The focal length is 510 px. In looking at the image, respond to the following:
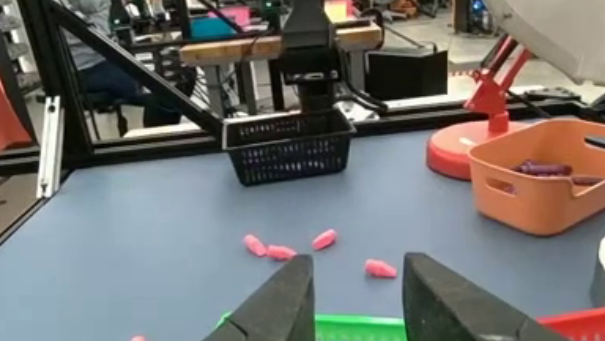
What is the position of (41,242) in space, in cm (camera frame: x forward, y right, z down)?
(53.5, -27.4, 7.6)

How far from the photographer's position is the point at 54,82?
0.73 metres

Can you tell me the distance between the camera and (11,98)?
367.3 cm

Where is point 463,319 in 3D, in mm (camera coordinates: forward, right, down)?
(73, 24, 22)

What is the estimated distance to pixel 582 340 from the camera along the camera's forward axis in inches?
9.61

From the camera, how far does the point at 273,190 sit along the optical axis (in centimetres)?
59.9

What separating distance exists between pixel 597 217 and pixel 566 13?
0.20 metres

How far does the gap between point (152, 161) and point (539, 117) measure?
0.57 m

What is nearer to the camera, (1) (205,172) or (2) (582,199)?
(2) (582,199)

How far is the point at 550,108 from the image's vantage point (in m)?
0.73

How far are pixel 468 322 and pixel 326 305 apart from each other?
12.45 inches

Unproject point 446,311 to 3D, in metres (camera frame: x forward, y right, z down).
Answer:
(0.077, 0.022, 0.022)

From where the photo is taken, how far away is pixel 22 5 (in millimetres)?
693

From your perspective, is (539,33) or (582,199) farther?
(582,199)

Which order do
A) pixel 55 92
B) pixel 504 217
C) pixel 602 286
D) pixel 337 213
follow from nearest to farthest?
1. pixel 602 286
2. pixel 504 217
3. pixel 337 213
4. pixel 55 92

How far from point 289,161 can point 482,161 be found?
0.23 metres

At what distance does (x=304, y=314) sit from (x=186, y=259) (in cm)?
40.5

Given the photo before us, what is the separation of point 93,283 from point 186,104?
368mm

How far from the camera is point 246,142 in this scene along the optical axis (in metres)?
0.70

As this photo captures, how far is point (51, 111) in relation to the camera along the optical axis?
0.72 m

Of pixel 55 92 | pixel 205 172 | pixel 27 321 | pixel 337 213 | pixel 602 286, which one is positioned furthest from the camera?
pixel 55 92

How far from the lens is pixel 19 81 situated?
3638mm
